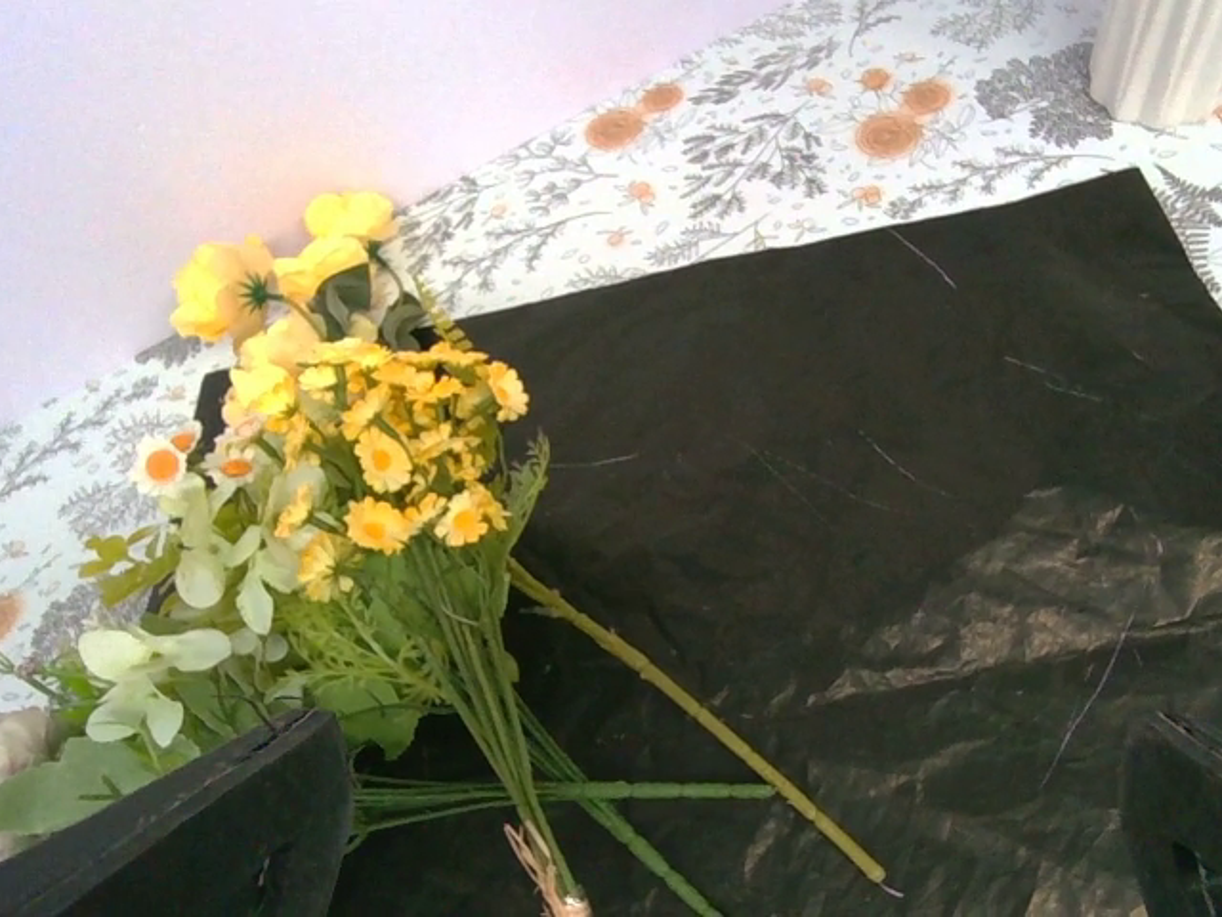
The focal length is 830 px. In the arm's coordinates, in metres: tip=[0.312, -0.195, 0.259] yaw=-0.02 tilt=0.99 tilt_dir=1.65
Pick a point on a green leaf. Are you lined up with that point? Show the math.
Green leaf: at (67, 788)
Where the gripper would land if lowered straight down: (841, 896)
Offset right in the image ≈ -0.235 m
Offset up in the image ≈ 0.024 m
Image right, in the arm's axes = (cos(yaw), sin(yaw)) = (cos(-0.02), sin(-0.02)) = (1.000, -0.020)
Image up, in the arm's axes = (-sin(yaw), cos(yaw)) = (0.020, 1.000)
Move = offset right * image right + offset up * image up = -0.235 * (1.000, -0.020) + 0.024 * (0.020, 1.000) = (-0.235, 0.029) m
Target = tip + move = (0.312, -0.195) + (-0.235, 0.029) = (0.077, -0.166) m
Length of the move = sqrt((-0.235)^2 + 0.029^2) = 0.237 m
Lined up (within 0.02 m)? 0.237 >= 0.02, so no
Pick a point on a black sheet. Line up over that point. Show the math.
Black sheet: at (940, 467)
Where the gripper would land if lowered straight down: (841, 896)
Offset right in the image ≈ 0.057 m
Offset up in the image ≈ 0.176 m
Image right, in the arm's axes = (cos(yaw), sin(yaw)) = (cos(-0.02), sin(-0.02)) = (1.000, -0.020)
Image up, in the arm's axes = (-sin(yaw), cos(yaw)) = (0.020, 1.000)
Move = offset right * image right + offset up * image up = 0.057 * (1.000, -0.020) + 0.176 * (0.020, 1.000) = (0.061, 0.175) m
Target = tip + move = (0.312, -0.195) + (0.061, 0.175) = (0.373, -0.020) m
Length of the move = sqrt(0.061^2 + 0.175^2) = 0.185 m
Lined up before moving (within 0.02 m)? 0.185 >= 0.02, so no
